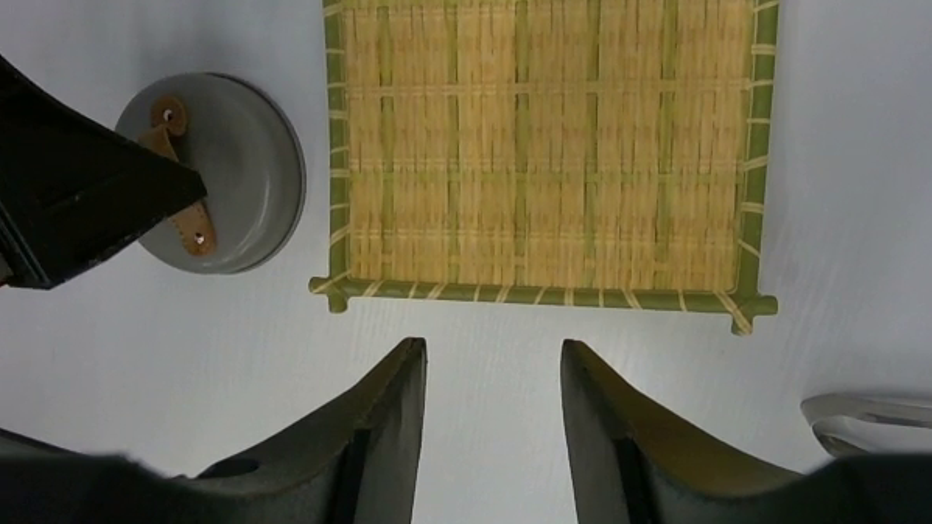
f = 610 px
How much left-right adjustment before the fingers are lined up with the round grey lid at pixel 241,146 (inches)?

Left 5.1 in.

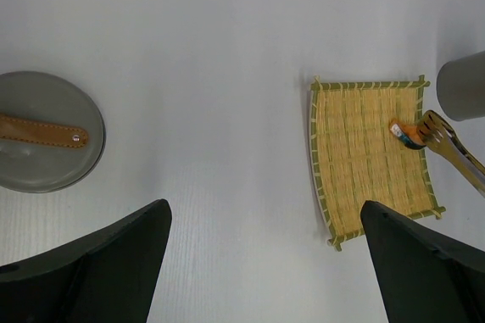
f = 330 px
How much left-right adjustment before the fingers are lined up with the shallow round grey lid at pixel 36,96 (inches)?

Left 8.2 in.

